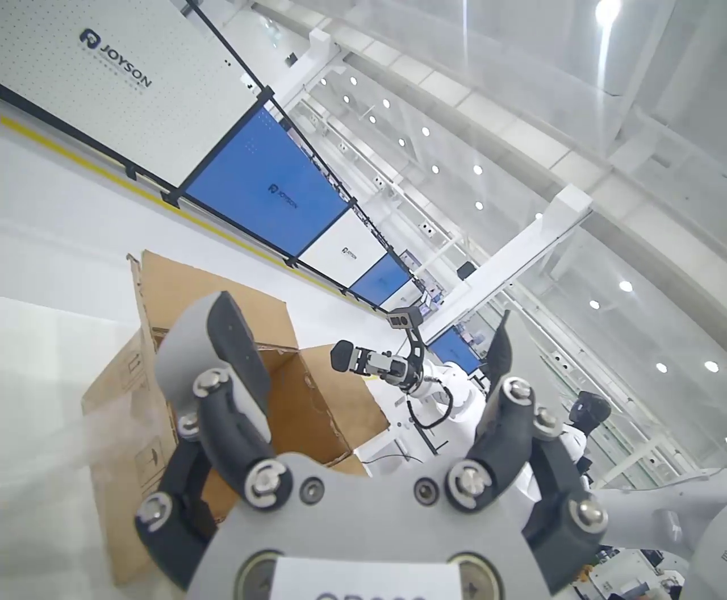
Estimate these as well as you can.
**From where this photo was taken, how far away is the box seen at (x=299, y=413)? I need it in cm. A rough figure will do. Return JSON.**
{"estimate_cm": 54}

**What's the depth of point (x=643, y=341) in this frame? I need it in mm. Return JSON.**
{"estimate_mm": 6866}

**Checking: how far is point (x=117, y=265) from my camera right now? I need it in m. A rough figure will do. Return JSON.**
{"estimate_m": 1.32}

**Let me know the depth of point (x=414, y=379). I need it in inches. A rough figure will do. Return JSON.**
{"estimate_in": 19}

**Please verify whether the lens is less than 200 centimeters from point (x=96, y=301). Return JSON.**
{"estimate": true}

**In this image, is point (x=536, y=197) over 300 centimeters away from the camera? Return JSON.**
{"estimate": true}

